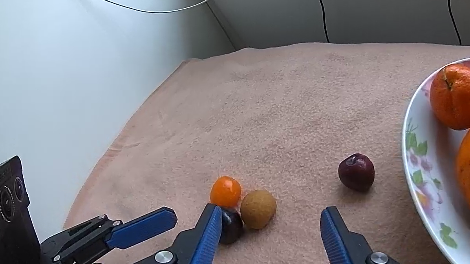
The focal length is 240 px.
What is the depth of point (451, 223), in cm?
9.4
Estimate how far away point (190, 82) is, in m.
0.38
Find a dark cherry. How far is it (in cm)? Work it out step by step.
Location: (357, 173)
Opposite edges: (350, 188), (363, 154)
Span in pixels = √((363 - 350)² + (188 - 154)²) = 36 px
Real span ≈ 2.4 cm
Depth = focal length · real span / span in pixels = 240 · 2.4 / 36 = 16.0 cm
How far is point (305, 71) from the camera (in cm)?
26.3
